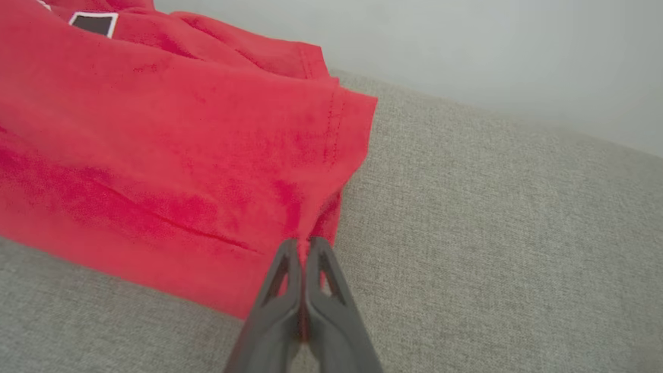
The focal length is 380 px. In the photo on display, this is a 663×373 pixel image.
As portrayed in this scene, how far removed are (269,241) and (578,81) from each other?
1.237 ft

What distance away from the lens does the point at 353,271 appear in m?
0.17

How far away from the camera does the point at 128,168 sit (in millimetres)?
157

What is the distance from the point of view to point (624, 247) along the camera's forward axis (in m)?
0.21

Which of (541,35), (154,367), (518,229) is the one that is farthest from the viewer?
(541,35)

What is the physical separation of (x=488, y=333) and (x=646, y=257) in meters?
0.12

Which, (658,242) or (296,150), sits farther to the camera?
(658,242)

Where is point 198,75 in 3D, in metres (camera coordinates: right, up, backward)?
(-0.059, 0.049, -0.171)

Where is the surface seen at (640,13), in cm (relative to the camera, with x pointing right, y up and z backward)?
(25.9, 14.5, -33.5)

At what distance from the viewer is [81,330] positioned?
132 millimetres

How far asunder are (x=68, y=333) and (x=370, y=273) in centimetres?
12.5

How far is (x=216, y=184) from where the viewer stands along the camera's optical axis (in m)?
0.16

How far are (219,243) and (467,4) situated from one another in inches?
12.61

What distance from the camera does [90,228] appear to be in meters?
0.15

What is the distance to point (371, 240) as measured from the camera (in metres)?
0.18

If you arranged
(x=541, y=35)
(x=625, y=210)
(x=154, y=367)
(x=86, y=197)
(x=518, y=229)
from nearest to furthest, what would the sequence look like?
(x=154, y=367)
(x=86, y=197)
(x=518, y=229)
(x=625, y=210)
(x=541, y=35)

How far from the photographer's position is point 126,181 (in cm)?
15.6

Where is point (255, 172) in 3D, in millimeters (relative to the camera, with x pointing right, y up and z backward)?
(-33, 6, -161)

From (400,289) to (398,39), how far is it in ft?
0.98

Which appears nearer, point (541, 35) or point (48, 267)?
point (48, 267)

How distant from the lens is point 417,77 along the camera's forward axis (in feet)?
1.37

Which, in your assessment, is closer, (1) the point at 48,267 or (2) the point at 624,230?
(1) the point at 48,267
